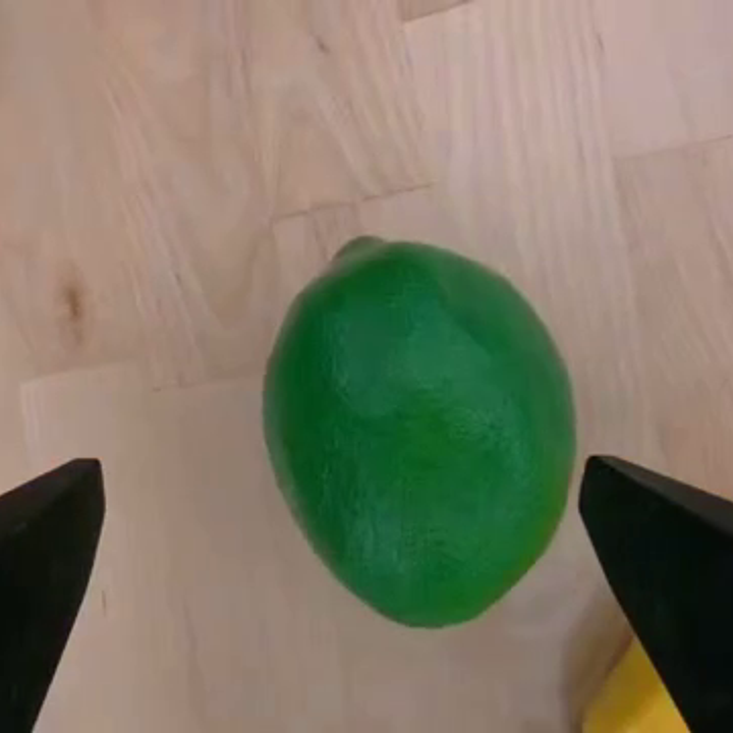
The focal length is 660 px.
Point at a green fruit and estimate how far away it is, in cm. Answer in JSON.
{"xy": [418, 377], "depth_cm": 12.5}
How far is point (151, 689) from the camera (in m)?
0.202
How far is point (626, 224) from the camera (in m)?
0.167
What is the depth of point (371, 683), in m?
0.185
